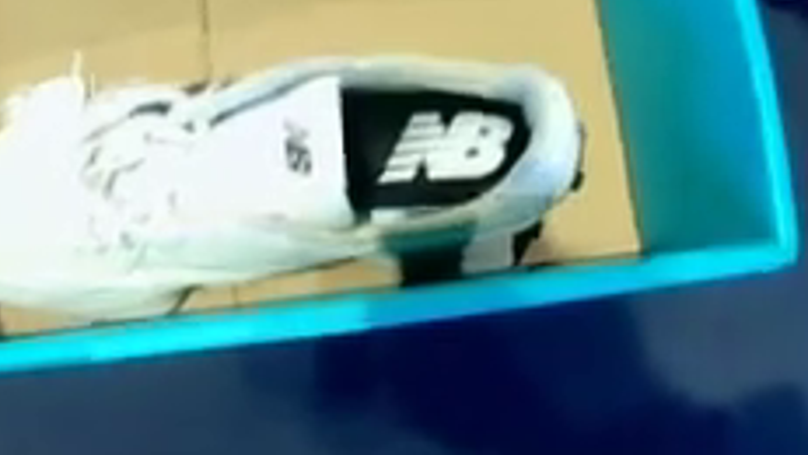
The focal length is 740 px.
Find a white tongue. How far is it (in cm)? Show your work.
Position in the image: (271, 159)
Edges: (268, 100), (278, 219)
Size in pixels = sqrt((278 - 268)**2 + (219 - 100)**2) = 119 px
Real size ~ 4.4 cm
Distance = focal length * real size / size in pixels = 740 * 4.4 / 119 = 27.4 cm
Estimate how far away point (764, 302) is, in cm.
37.3
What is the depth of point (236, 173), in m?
0.263
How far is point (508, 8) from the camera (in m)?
0.366
